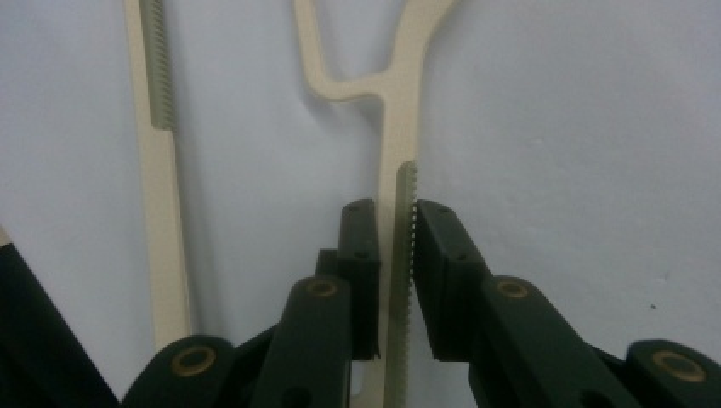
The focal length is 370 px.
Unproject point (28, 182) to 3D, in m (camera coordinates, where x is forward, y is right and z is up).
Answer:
(0.126, -0.114, 0.008)

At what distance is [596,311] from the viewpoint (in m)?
0.119

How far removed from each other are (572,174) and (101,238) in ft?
0.524

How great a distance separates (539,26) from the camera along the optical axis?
123 mm

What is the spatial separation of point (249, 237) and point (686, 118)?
149 millimetres

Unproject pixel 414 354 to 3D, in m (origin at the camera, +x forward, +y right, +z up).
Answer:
(0.118, 0.018, -0.048)

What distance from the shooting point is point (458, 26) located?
12.4 centimetres

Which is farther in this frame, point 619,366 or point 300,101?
point 300,101

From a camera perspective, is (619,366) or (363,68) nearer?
(619,366)

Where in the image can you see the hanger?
[400,111]

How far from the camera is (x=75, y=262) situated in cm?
12.5

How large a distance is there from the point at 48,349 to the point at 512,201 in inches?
6.45

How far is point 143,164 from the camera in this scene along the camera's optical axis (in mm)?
110

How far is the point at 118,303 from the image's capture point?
124 millimetres

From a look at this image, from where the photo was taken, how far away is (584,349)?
5.5cm

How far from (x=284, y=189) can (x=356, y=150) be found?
0.089 ft

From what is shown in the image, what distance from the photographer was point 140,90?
12.2cm

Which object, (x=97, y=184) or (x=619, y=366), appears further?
(x=97, y=184)
